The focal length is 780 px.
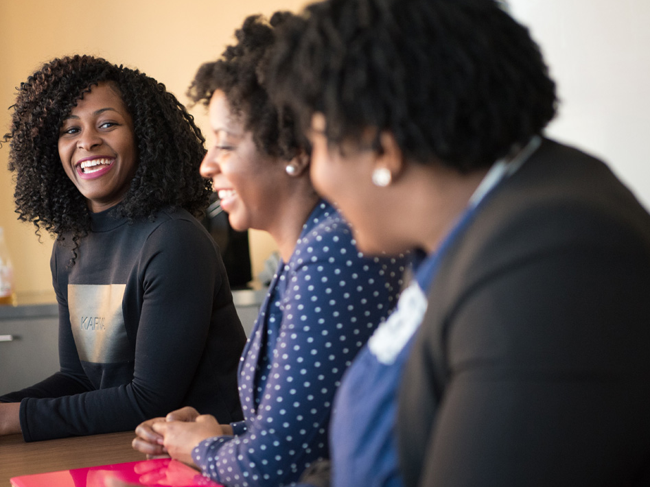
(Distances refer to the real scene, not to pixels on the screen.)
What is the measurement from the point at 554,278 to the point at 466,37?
0.70 ft

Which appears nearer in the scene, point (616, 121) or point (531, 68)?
point (531, 68)

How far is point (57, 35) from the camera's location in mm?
3541

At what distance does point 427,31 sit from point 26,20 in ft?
11.1

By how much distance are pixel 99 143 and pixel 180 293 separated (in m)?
0.48

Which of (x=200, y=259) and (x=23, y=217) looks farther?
(x=23, y=217)

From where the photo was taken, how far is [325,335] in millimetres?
962

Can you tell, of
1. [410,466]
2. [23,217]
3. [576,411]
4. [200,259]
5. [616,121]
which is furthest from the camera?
[616,121]

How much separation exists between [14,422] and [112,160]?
65 cm

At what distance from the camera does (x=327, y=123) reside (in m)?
0.66

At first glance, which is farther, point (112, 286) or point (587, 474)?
point (112, 286)

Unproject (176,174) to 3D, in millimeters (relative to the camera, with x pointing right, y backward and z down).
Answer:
(-335, -1767, -156)

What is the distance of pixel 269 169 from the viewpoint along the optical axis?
1170mm

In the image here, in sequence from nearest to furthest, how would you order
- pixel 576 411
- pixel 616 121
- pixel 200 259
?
pixel 576 411 → pixel 200 259 → pixel 616 121

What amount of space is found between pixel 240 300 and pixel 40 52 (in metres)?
1.62

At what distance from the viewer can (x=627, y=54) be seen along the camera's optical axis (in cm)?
240

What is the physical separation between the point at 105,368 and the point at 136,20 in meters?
2.22

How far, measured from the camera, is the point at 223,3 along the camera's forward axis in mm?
3424

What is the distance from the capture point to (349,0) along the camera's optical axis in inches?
26.5

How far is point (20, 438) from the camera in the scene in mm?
1432

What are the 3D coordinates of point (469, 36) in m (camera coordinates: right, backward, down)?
(0.12, -0.63, -0.17)

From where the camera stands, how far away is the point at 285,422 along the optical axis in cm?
96

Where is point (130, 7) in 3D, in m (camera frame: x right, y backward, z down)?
(-0.87, -3.49, -1.05)
